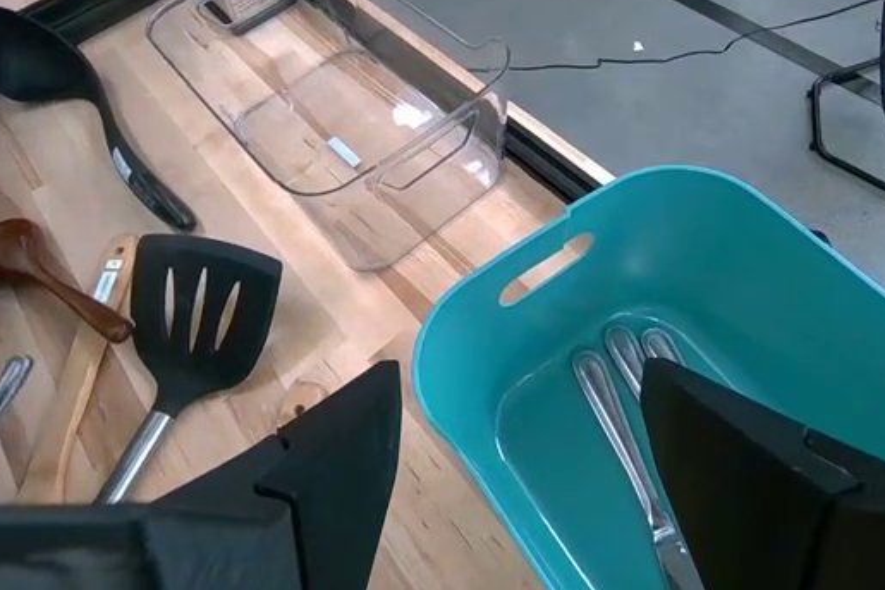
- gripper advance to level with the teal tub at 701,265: 20.3 centimeters
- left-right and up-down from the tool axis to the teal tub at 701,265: right: 11.7 centimeters, down: 4.4 centimeters
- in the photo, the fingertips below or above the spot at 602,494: above
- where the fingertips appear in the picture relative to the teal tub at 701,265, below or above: below
